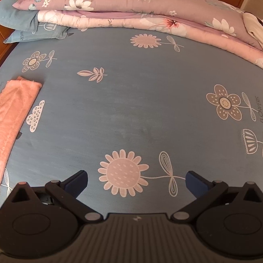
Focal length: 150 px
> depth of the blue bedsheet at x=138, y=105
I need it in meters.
0.512m.
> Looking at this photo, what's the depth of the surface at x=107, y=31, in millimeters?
671mm.
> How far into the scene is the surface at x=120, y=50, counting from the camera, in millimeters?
611mm.
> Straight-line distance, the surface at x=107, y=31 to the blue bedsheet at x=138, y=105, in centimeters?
49.6cm.
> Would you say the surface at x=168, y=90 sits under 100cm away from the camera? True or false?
True.
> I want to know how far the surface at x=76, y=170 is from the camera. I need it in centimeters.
43.8cm.
